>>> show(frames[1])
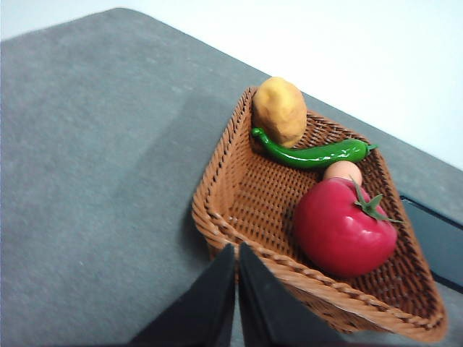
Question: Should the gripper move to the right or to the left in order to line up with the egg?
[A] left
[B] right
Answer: B

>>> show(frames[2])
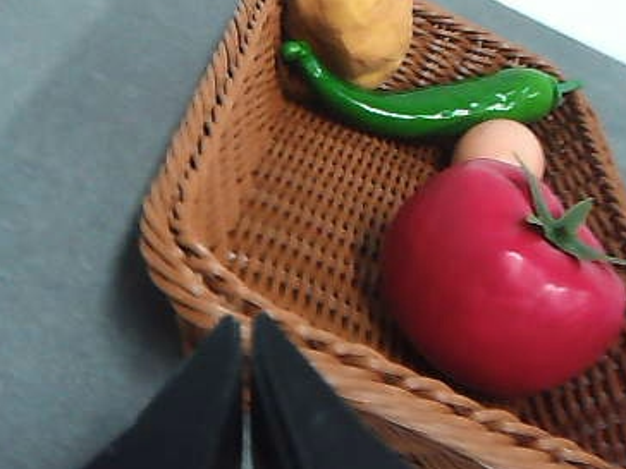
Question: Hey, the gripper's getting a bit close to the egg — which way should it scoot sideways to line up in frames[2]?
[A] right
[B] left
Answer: A

